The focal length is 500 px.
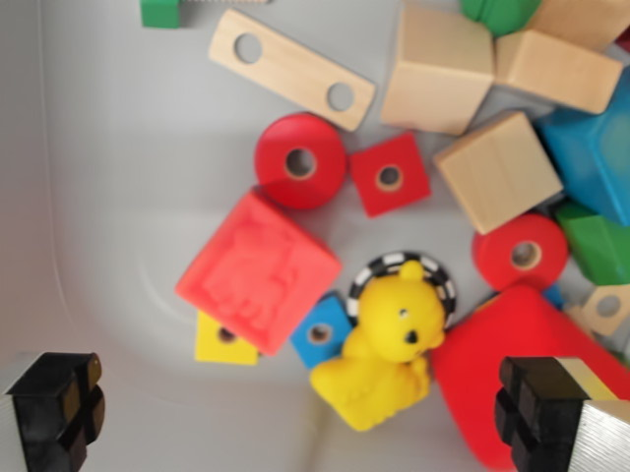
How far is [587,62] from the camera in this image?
8.09 inches

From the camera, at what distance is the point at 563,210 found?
0.254 m

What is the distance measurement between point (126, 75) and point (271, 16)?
0.245ft

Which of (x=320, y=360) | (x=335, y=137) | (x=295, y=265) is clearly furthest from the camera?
(x=320, y=360)

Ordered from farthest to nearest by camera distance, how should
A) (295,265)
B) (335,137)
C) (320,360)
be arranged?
1. (320,360)
2. (335,137)
3. (295,265)

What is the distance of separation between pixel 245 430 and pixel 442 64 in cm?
21.0

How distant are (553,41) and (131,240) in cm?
22.0

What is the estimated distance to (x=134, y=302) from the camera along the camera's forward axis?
28.2 cm

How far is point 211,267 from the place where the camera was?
220 mm

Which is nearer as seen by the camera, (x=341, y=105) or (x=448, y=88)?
(x=448, y=88)

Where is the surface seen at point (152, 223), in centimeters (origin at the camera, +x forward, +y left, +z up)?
(27.1, 8.4, 0.8)

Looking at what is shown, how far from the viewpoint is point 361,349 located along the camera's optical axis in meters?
0.258

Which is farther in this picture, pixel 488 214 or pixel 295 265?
pixel 488 214

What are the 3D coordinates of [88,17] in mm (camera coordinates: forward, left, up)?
(233, 101, 100)

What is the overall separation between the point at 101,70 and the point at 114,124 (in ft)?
0.083

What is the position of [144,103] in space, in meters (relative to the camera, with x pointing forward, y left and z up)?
(0.252, 0.082, 0.066)

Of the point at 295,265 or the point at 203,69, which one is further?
the point at 203,69

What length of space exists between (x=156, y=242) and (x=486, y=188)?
17.2cm

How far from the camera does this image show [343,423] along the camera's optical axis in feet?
0.962

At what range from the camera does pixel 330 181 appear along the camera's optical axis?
9.85 inches

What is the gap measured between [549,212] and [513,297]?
51mm

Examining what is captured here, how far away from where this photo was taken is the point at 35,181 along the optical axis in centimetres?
23.5

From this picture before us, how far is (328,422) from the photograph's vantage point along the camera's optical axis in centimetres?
29.1
